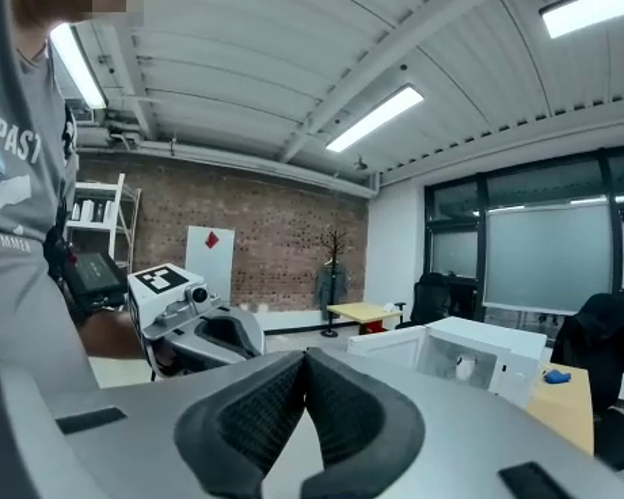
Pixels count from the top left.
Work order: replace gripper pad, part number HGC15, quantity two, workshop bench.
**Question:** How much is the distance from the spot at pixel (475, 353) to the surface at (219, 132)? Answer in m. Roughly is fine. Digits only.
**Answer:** 3.0

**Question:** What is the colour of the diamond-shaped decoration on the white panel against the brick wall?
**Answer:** Red

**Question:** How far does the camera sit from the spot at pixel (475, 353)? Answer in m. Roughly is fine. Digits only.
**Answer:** 0.7

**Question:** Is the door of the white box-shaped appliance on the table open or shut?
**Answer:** Open

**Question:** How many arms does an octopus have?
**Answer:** Eight

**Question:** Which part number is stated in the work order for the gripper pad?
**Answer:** HGC15

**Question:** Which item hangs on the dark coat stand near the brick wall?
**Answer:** A grey garment

